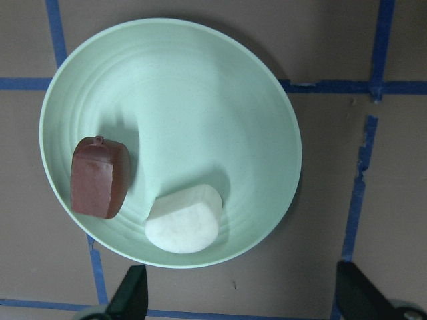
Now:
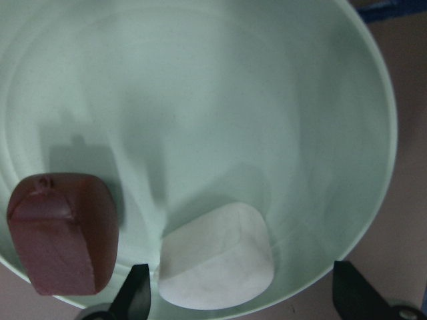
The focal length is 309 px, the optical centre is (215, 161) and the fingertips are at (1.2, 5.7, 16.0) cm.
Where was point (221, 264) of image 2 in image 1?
[187, 214]
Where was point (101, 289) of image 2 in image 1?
[109, 217]
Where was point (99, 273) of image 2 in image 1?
[112, 204]
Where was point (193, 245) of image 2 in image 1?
[172, 203]
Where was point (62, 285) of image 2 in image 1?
[88, 207]
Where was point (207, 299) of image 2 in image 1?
[173, 239]
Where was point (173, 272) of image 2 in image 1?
[156, 215]
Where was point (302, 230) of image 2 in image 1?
[246, 216]
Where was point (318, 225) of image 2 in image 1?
[256, 214]
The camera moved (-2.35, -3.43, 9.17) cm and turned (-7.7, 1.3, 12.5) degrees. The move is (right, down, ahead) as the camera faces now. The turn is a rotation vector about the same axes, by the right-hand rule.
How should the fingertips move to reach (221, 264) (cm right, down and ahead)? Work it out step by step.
Match in image 1: (187, 214)
Lens distortion: small
With the camera's turn undone = (187, 214) rotated by (7.7, -1.3, -12.5) degrees = (188, 178)
Disparity in y = 178 − 264 = -86 px
Pixels from centre = 178 − 161 = 17 px
Depth = (focal length × move down − pixels from centre × move ahead) ÷ disparity = (309 × (-3.43) − 17 × 9.17) ÷ (-86) = (-1059.87 − 155.89) ÷ (-86) = -1215.76 ÷ (-86) = 14.1 cm
Right of the camera = (x − centre x) × depth ÷ focal length = (221 − 215) × 14.1 ÷ 309 = 0.3 cm
Down from the camera = (y − centre y) × depth ÷ focal length = (264 − 161) × 14.1 ÷ 309 = 4.7 cm
From the fingertips = (right, down, depth) − fingertips = (0.3, 4.7, 14.1) − (1.2, 5.7, 16.0) = (-0.9, -1.0, -1.9) cm
Between the fingers? maybe
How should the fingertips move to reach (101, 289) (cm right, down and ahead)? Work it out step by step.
Match in image 1: (109, 217)
Lens distortion: small
With the camera's turn undone = (109, 217) rotated by (7.7, -1.3, -12.5) degrees = (113, 197)
Disparity in y = 197 − 289 = -92 px
Pixels from centre = 197 − 161 = 36 px
Depth = (focal length × move down − pixels from centre × move ahead) ÷ disparity = (309 × (-3.43) − 36 × 9.17) ÷ (-92) = (-1059.87 − 330.12) ÷ (-92) = -1389.99 ÷ (-92) = 15.1 cm
Right of the camera = (x − centre x) × depth ÷ focal length = (101 − 215) × 15.1 ÷ 309 = -5.6 cm
Down from the camera = (y − centre y) × depth ÷ focal length = (289 − 161) × 15.1 ÷ 309 = 6.3 cm
From the fingertips = (right, down, depth) − fingertips = (-5.6, 6.3, 15.1) − (1.2, 5.7, 16.0) = (-6.8, 0.6, -0.9) cm
Between the fingers? no
